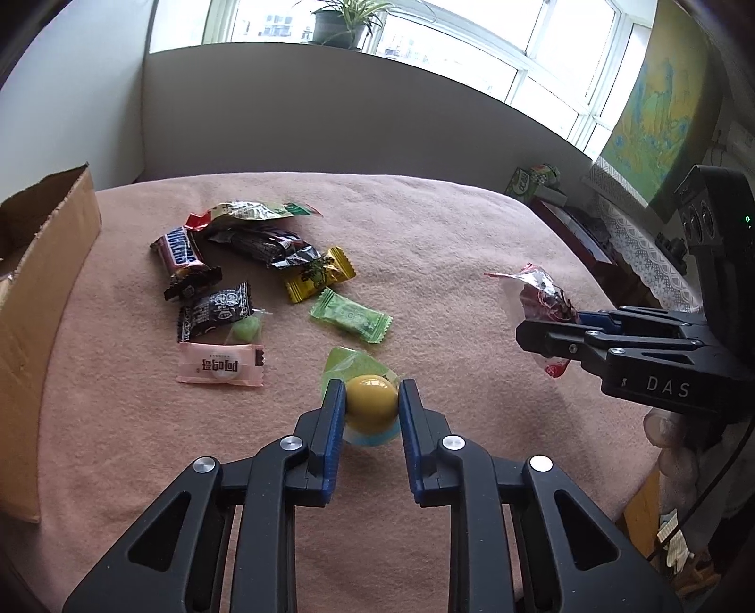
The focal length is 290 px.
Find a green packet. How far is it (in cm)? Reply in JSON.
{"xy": [371, 324], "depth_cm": 17.8}
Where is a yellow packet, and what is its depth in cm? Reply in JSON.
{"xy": [305, 282], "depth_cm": 18.5}
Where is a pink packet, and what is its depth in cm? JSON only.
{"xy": [234, 365], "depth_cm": 13.4}
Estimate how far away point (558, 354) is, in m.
0.129
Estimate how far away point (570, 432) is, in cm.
15.8
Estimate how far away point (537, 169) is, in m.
0.749
